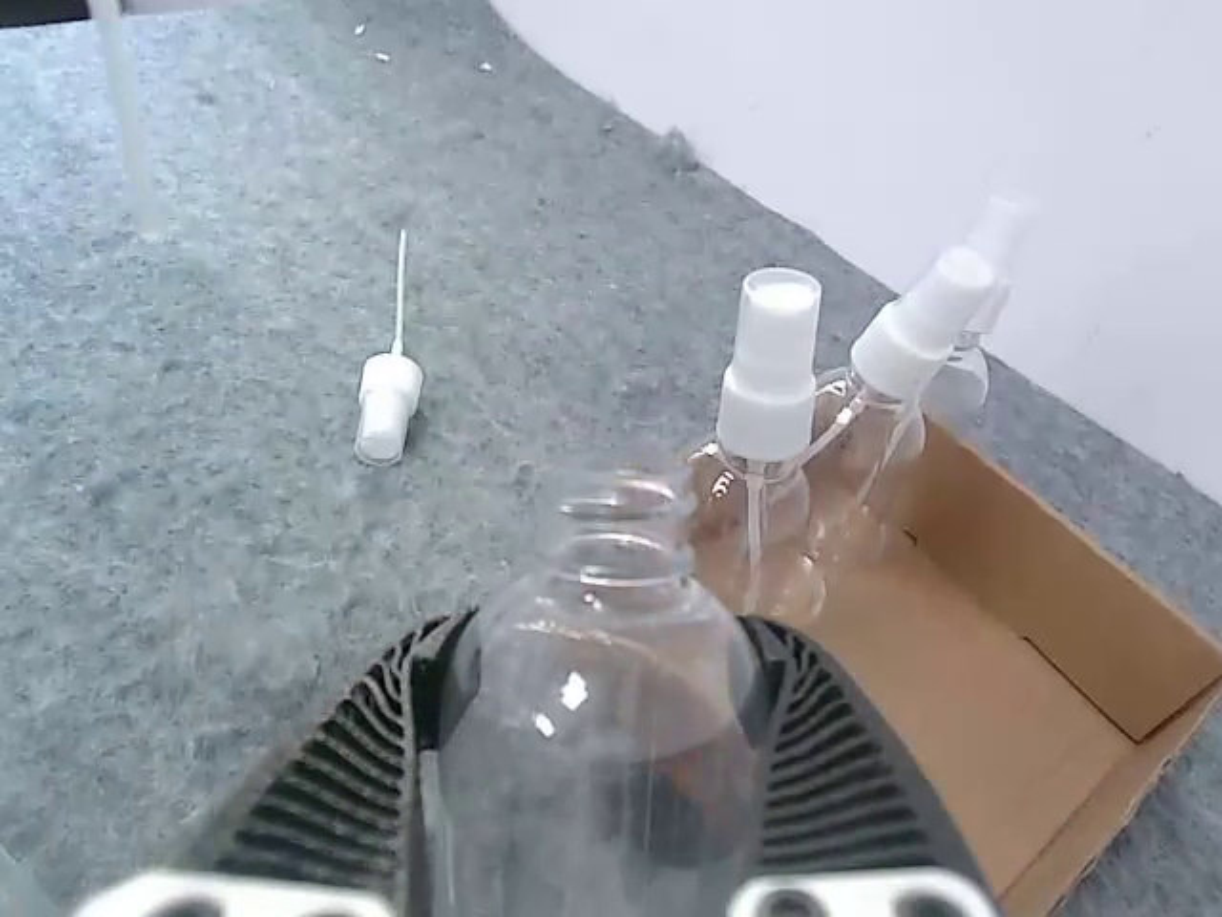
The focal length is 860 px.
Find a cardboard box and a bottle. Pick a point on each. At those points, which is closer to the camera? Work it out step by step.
Cardboard box: pixel (1041, 682), depth ~ 31.6 cm
Bottle: pixel (604, 698), depth ~ 10.6 cm
Comparison: 10.6 < 31.6
Closer: bottle
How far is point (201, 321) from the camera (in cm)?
36.2
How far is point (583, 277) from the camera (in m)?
0.440
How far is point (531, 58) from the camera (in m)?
0.613
